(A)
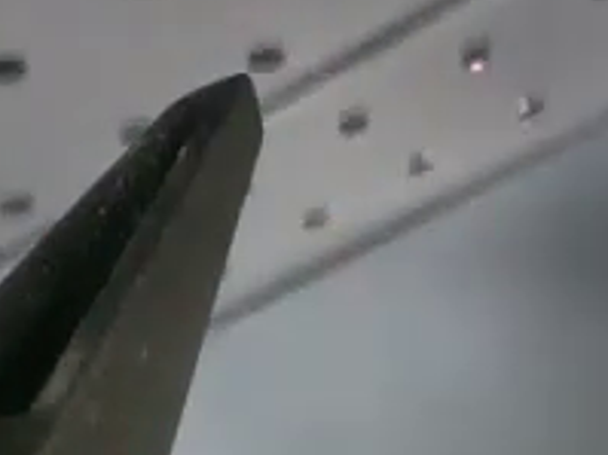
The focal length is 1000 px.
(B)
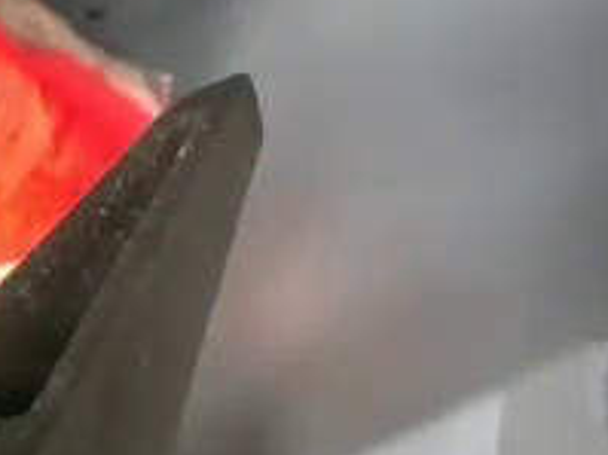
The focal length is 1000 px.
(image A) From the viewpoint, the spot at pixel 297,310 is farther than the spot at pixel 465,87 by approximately 49 mm.
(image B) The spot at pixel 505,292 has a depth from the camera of 258 mm.
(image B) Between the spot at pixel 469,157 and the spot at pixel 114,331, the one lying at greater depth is the spot at pixel 469,157.
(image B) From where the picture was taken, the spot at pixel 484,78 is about 283 mm away.
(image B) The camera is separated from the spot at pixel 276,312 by 292 mm.
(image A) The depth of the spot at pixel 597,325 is 189 mm.
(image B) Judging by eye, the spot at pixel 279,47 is 320 mm from the camera.
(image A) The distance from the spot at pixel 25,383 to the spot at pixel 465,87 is 101 mm.
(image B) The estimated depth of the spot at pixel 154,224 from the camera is 103 mm.
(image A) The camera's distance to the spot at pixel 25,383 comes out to 94 mm.
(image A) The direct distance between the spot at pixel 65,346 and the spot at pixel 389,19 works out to 77 mm.
